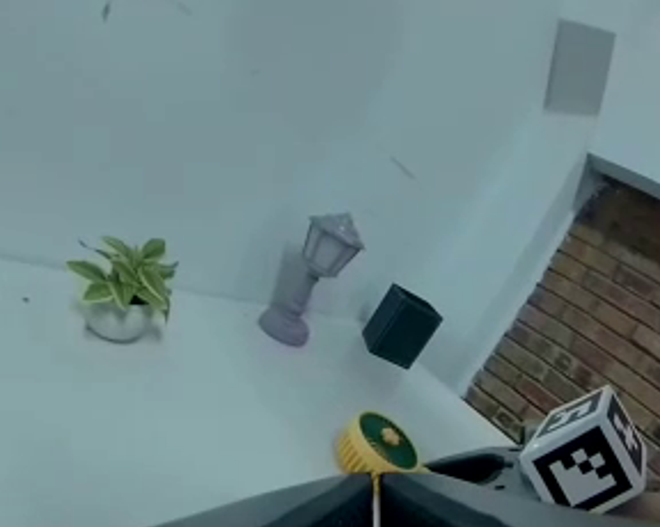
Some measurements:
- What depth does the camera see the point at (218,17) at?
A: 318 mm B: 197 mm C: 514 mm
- A
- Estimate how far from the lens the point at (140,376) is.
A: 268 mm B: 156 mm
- A
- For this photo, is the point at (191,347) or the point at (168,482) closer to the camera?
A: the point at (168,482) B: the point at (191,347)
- A
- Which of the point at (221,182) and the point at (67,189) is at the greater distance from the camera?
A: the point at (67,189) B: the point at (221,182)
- B
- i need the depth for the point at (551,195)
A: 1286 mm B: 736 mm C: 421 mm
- B
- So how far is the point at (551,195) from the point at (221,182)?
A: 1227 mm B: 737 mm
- B
